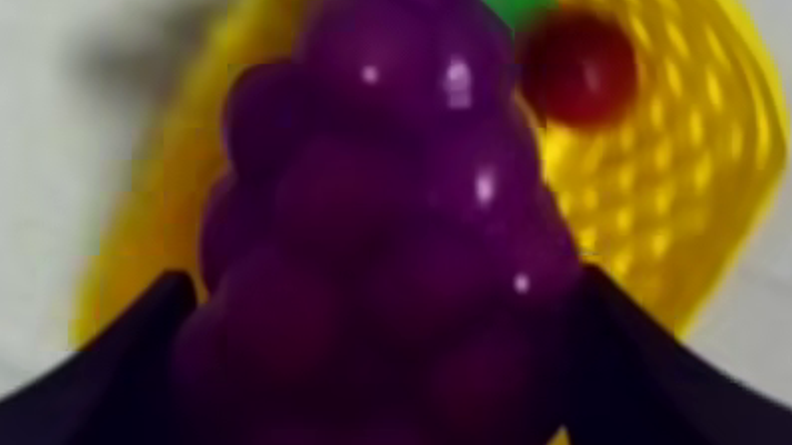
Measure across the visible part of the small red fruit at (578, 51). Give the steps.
True size ~ 4.5 cm
Endpoints: (578, 8), (578, 128)
Size in pixels = 128 - 8 = 120 px
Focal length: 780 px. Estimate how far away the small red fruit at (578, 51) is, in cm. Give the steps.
Distance = focal length * true size / size in pixels = 780 * 4.5 / 120 = 29.2 cm
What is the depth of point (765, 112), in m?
0.24
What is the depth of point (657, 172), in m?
0.29
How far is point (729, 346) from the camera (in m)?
0.38
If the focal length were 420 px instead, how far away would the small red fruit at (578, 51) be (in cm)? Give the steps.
Distance = focal length * true size / size in pixels = 420 * 4.5 / 120 = 15.8 cm
